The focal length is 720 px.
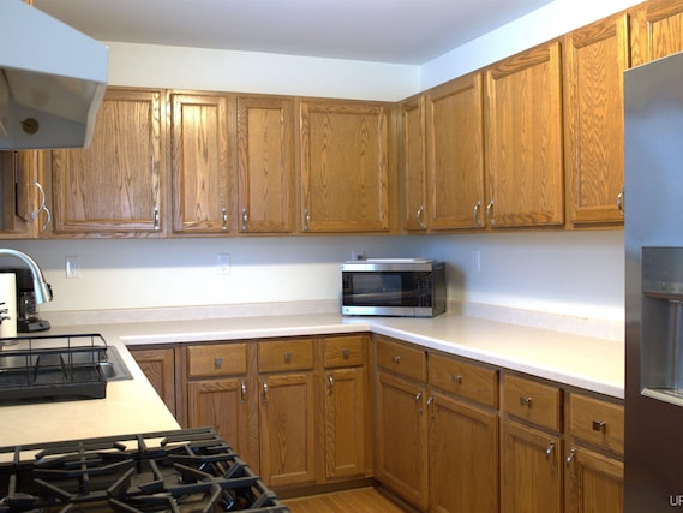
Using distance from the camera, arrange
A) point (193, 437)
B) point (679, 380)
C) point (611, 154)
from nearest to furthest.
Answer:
point (193, 437) → point (679, 380) → point (611, 154)

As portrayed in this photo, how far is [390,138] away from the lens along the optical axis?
3956mm

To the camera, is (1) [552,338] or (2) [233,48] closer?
(1) [552,338]

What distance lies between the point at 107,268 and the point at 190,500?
2.94 m

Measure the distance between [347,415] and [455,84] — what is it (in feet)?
5.59

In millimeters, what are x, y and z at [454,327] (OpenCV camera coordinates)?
(529, 332, 3362)

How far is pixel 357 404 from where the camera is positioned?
3.64 m

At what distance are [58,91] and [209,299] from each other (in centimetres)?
268

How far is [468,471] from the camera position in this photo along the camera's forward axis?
2.78 metres

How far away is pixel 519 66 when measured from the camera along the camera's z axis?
2.92 meters

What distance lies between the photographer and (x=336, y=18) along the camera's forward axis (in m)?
3.44

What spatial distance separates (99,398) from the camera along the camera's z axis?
185 centimetres

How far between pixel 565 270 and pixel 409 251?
1392mm

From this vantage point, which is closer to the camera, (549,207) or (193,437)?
(193,437)

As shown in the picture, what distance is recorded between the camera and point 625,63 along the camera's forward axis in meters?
2.35

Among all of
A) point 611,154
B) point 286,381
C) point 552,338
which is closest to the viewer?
point 611,154

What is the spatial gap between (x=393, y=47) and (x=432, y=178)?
87cm

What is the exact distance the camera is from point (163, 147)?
357 centimetres

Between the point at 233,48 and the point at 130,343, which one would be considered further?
the point at 233,48

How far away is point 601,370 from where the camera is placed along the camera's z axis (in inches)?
87.6

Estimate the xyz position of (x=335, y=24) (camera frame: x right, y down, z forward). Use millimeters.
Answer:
(-29, -1139, 3536)

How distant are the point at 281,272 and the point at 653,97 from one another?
107 inches

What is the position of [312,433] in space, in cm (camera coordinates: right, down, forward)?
(-14, 88, 358)
